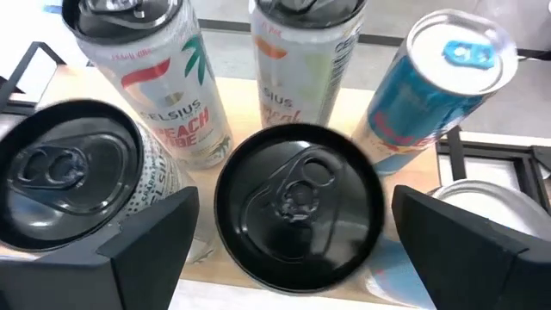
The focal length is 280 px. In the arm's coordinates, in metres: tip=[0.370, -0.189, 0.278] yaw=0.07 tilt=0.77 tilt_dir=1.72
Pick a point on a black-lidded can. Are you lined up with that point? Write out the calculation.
Black-lidded can: at (299, 200)
Going straight down, the gripper lands at: (301, 202)
Gap right in the picture ≈ -0.001 m
Gap up in the picture ≈ -0.005 m
Picture right, in the arm's axes = (cos(yaw), sin(yaw)) = (cos(0.07), sin(0.07)) = (0.998, 0.070)
Picture up, in the arm's axes = (-sin(yaw), cos(yaw)) = (-0.070, 0.998)
Move = gap right × picture right + gap up × picture up = -0.001 × (0.998, 0.070) + (-0.005) × (-0.070, 0.998) = (-0.001, -0.005) m
Target = tip + move = (0.370, -0.189) + (-0.001, -0.005) = (0.369, -0.194) m
Distance to move = √((-0.001)² + (-0.005)²) = 0.005 m
Lined up (within 0.02 m)? 0.005 < 0.02, so yes
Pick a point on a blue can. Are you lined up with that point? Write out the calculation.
Blue can: at (442, 77)
Going straight down, the gripper lands at: (301, 202)
Gap right in the picture ≈ 0.069 m
Gap up in the picture ≈ 0.060 m
Picture right, in the arm's axes = (cos(yaw), sin(yaw)) = (cos(0.07), sin(0.07)) = (0.998, 0.070)
Picture up, in the arm's axes = (-sin(yaw), cos(yaw)) = (-0.070, 0.998)
Move = gap right × picture right + gap up × picture up = 0.069 × (0.998, 0.070) + 0.060 × (-0.070, 0.998) = (0.065, 0.065) m
Target = tip + move = (0.370, -0.189) + (0.065, 0.065) = (0.435, -0.124) m
Distance to move = √(0.065² + 0.065²) = 0.092 m
Lined up (within 0.02 m)? 0.092 ≥ 0.02, so no
